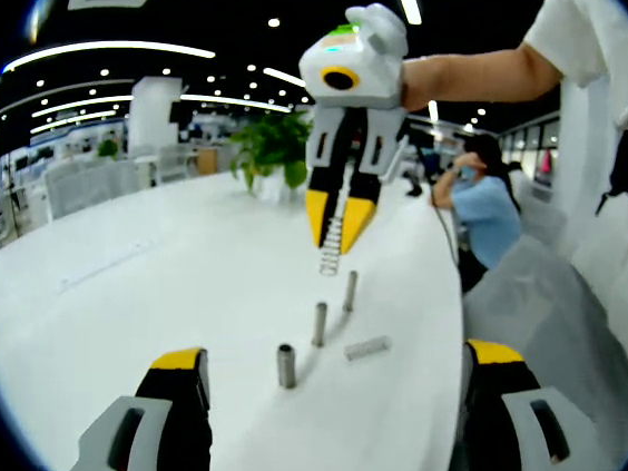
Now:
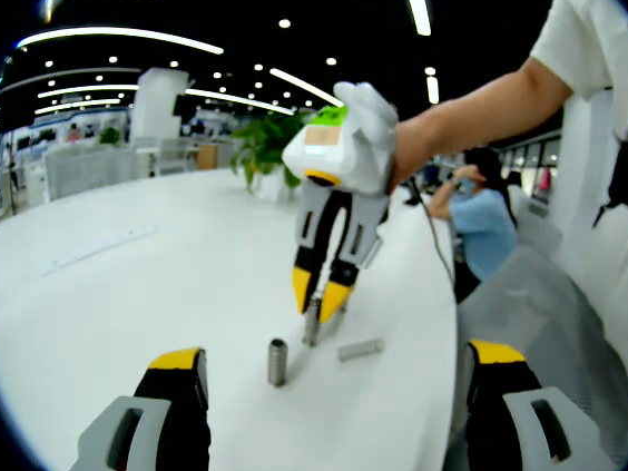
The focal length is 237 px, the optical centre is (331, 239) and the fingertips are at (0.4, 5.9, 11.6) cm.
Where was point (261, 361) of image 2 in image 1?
[270, 366]
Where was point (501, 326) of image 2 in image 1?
[507, 316]
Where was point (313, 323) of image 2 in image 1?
[320, 325]
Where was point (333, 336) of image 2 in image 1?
[341, 336]
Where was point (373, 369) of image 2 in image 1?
[381, 368]
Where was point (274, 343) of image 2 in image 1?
[282, 348]
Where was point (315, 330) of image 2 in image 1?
[323, 331]
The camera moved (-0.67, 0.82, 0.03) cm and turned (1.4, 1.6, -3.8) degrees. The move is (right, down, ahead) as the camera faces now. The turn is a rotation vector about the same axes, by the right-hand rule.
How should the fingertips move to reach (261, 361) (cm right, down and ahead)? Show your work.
Same point in image 1: (270, 366)
Lens distortion: too large to triangulate
Estimated depth ≈ 20.7 cm
Right of the camera ≈ -7.1 cm
Down from the camera ≈ 12.2 cm
From the fingertips = (right, down, depth) − fingertips = (-7.1, 12.2, 20.7) − (0.4, 5.9, 11.6) = (-7.5, 6.3, 9.1) cm
Between the fingers? no
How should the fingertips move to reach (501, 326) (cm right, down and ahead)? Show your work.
Same point in image 1: (507, 316)
Lens distortion: too large to triangulate
Estimated depth ≈ 24.4 cm
Right of the camera ≈ 23.0 cm
Down from the camera ≈ 11.9 cm
From the fingertips = (right, down, depth) − fingertips = (23.0, 11.9, 24.4) − (0.4, 5.9, 11.6) = (22.6, 6.0, 12.8) cm
Between the fingers? no
